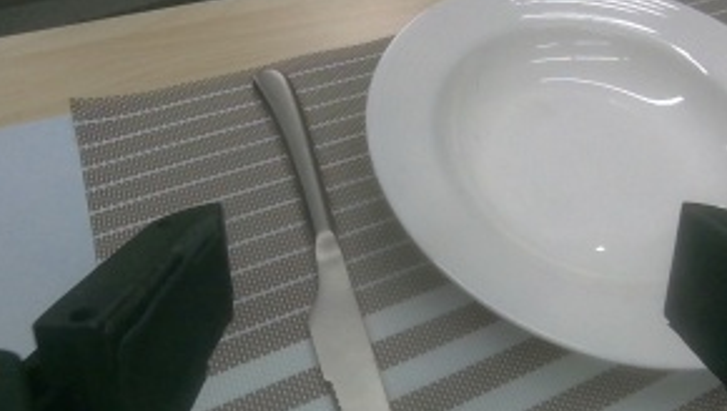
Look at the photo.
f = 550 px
Is the distance from the camera to the surface at 630,16 smaller than the distance from the camera to the surface at 705,402? Answer in JSON.

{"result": false}

Not the pixel distance, the real one: how far is the surface at 41,3 from the surface at 630,16? Report lengths in cm. Answer in JSON.

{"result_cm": 127.9}

How far is the surface at 251,146 from me, looking through this camera? Report lengths in cm. Answer in JSON.

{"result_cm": 26.1}

What depth does the camera see the surface at 665,134 at? Report lengths in cm. Answer in JSON.

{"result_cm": 26.1}

How far does the surface at 339,48 lie from the point of view of this shot? Report lengths in cm. Answer in JSON.

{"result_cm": 30.0}

What's the camera's distance to the surface at 41,3? Report lengths in cm. Answer in JSON.

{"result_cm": 119.1}

what's the real distance the surface at 271,209 to the surface at 251,146
Report lengths in cm. Answer in JSON.

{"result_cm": 3.7}

I want to know how far the surface at 271,209 is from the camera. Report lengths in cm. Answer in JSON.

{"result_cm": 24.2}

